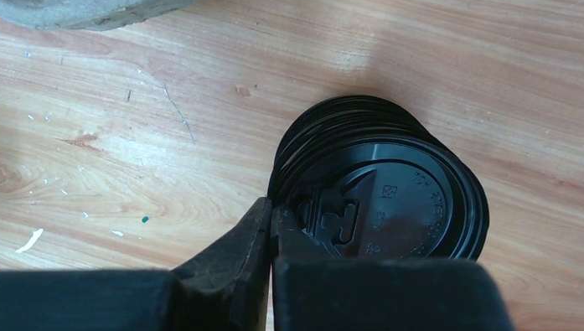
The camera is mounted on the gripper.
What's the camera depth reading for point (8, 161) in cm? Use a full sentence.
From where the picture was taken, point (8, 161) is about 24.1 cm away.
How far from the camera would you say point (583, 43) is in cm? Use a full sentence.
The camera depth at point (583, 43) is 19.8 cm.
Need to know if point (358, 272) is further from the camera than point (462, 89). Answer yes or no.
no
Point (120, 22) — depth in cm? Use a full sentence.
Along the camera's viewing axis, point (120, 22) is 14.9 cm out.
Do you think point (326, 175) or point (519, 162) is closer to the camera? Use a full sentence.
Comparing how far point (326, 175) and point (519, 162) are from the camera, the nearer is point (326, 175).
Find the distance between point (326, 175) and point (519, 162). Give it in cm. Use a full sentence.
The distance from point (326, 175) to point (519, 162) is 14.6 cm.
